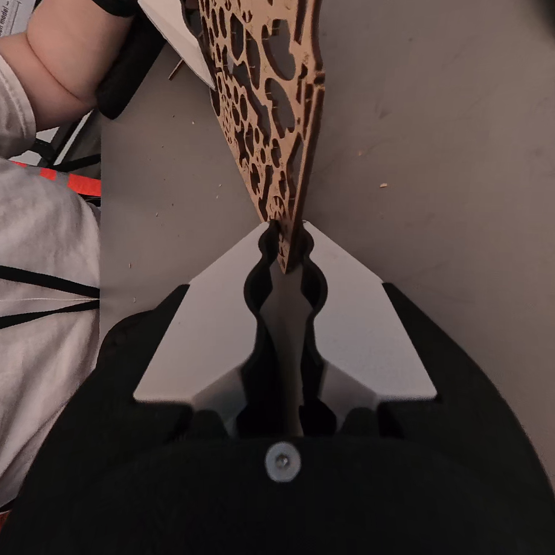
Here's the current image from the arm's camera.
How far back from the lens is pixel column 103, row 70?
13.2 in

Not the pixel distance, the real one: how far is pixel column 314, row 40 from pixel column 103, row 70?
15.0 in

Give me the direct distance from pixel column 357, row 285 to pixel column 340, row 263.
0.5 in

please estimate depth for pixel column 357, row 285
3.7 in

